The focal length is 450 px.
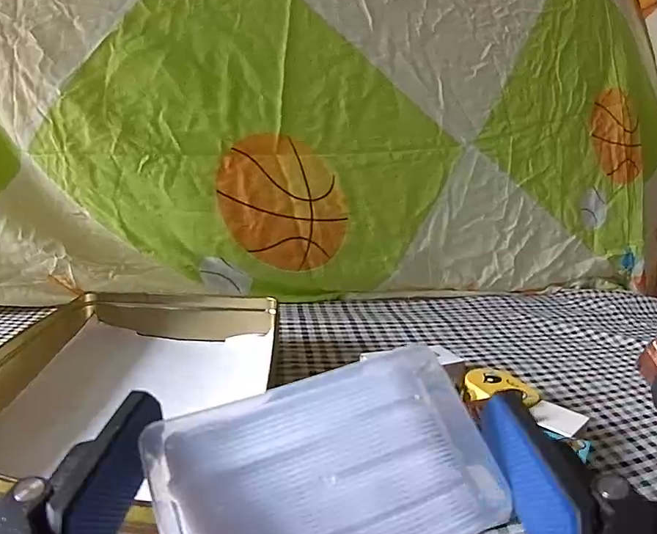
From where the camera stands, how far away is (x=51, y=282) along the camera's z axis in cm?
48.0

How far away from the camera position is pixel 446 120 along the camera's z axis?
0.53 metres

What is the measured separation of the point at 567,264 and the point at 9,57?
81.5 cm

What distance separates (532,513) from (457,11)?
597 millimetres

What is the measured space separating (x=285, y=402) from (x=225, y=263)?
0.43 meters

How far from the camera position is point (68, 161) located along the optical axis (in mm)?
442

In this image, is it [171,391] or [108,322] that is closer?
[171,391]

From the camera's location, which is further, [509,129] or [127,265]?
[509,129]

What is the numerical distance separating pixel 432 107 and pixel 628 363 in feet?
1.24

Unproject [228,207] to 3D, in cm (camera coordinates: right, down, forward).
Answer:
(-11.2, -6.6, 49.1)

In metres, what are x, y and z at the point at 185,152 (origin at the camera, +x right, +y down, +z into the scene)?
(-0.158, -0.128, 0.469)

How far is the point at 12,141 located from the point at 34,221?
0.10 meters

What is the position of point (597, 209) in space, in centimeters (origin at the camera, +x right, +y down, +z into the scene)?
(42.6, -9.2, 61.6)

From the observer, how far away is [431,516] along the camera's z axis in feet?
0.28

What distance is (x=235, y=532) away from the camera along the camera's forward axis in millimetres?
81

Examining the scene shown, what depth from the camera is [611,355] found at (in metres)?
0.41

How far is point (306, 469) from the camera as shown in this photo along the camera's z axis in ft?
0.30

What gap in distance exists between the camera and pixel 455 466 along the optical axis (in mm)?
93

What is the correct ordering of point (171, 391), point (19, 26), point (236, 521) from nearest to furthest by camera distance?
point (236, 521), point (171, 391), point (19, 26)

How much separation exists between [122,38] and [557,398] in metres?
0.57

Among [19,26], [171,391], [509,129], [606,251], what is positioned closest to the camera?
[171,391]

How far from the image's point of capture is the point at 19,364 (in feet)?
0.89
